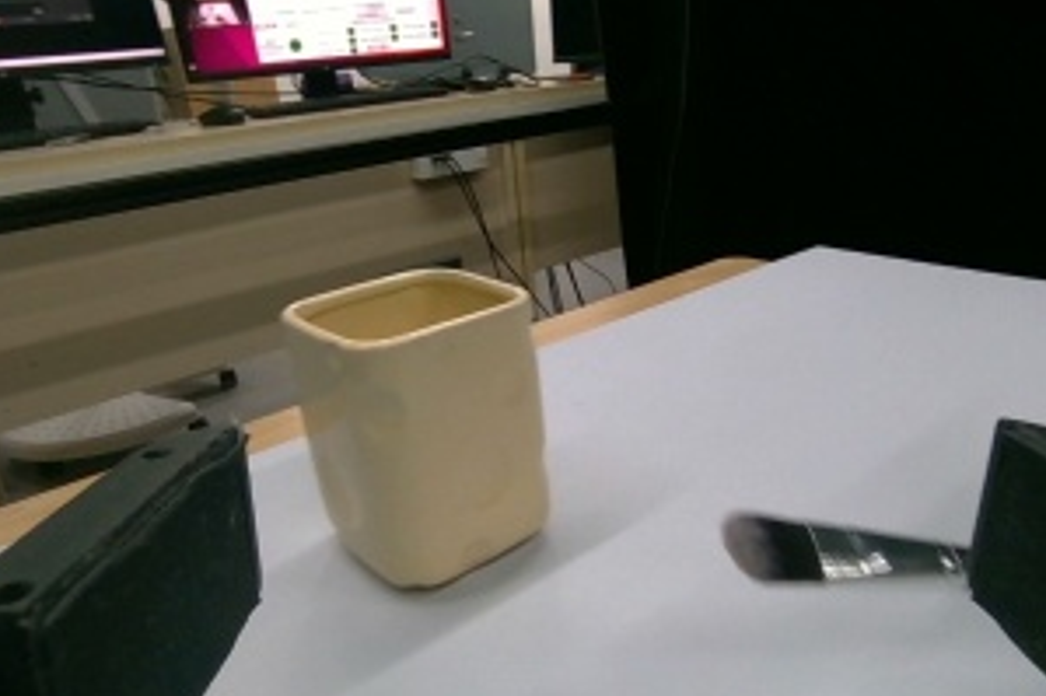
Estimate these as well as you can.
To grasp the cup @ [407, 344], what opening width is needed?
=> 0.093 metres.
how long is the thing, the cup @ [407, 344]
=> 0.133 metres.
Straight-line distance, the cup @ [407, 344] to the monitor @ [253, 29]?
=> 1.697 metres.
